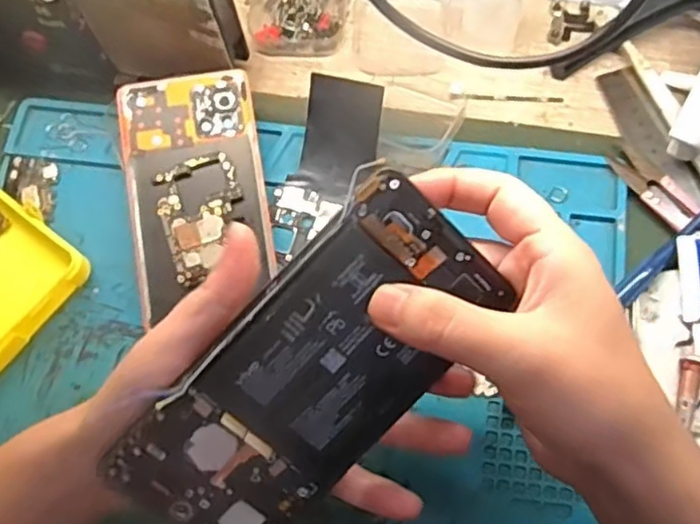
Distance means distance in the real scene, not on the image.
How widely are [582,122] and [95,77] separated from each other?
1.007ft

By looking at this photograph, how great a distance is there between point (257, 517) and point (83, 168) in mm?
253

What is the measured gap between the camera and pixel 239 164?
14.95 inches

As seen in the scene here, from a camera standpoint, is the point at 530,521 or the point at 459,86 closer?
the point at 530,521

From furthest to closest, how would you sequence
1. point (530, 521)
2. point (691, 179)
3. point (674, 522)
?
point (691, 179) > point (530, 521) > point (674, 522)

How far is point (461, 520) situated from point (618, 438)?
0.130 meters

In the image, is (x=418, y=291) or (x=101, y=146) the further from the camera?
(x=101, y=146)

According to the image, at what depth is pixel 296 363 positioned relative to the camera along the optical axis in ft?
0.812

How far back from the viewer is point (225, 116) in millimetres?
390

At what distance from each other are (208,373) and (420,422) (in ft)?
0.296

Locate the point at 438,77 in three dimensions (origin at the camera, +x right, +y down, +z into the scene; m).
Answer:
(0.058, -0.119, 0.418)

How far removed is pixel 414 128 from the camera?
15.87 inches

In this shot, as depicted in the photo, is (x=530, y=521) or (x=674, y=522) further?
(x=530, y=521)

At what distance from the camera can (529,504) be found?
314 mm

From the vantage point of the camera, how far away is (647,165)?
37.3cm

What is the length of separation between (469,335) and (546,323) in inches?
1.10

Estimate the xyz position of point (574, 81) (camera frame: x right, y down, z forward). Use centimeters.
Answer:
(14.5, -11.6, 40.8)

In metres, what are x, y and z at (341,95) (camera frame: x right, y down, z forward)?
(-0.004, -0.095, 0.373)

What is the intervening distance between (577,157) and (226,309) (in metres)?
0.241

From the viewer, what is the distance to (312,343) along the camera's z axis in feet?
0.810

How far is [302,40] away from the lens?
43.3cm

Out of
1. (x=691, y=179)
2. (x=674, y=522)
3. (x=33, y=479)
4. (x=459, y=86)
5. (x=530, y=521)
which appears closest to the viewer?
(x=674, y=522)

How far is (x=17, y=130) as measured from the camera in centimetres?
42.6
